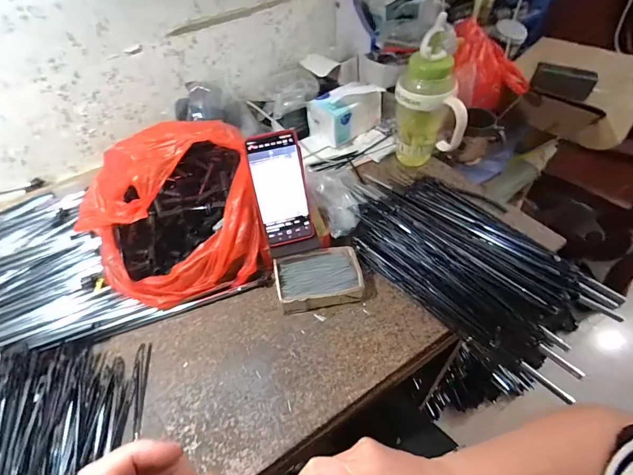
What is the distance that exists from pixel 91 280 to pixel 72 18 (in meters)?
0.432

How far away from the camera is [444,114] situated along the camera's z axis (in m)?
0.657

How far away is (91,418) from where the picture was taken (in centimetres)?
42.8

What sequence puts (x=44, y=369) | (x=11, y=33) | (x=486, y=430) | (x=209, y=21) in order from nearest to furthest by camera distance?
1. (x=44, y=369)
2. (x=11, y=33)
3. (x=209, y=21)
4. (x=486, y=430)

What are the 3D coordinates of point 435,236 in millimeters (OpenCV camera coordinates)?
(183, -1, 536)

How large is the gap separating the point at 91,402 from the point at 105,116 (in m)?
0.532

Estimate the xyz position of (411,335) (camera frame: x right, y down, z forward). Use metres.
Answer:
(0.137, 0.143, 0.501)

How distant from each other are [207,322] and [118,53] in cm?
51.9

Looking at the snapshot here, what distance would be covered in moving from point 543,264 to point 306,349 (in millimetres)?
347

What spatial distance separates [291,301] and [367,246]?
16.7 cm

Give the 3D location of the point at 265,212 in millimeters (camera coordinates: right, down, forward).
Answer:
(-78, -38, 521)

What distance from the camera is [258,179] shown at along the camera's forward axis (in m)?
0.505

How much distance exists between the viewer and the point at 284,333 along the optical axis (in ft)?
1.670

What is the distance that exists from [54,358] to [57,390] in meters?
0.049

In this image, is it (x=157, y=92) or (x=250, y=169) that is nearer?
(x=250, y=169)

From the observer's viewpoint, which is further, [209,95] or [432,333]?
[209,95]

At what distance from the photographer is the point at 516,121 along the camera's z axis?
0.934 m

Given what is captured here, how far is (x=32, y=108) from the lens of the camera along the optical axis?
1.999 ft

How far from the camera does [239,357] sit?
486mm

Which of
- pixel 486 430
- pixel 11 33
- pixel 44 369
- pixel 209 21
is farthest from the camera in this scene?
pixel 486 430

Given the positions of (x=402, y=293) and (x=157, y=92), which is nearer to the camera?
(x=402, y=293)

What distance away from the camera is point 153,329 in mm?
525

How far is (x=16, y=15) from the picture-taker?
1.721ft
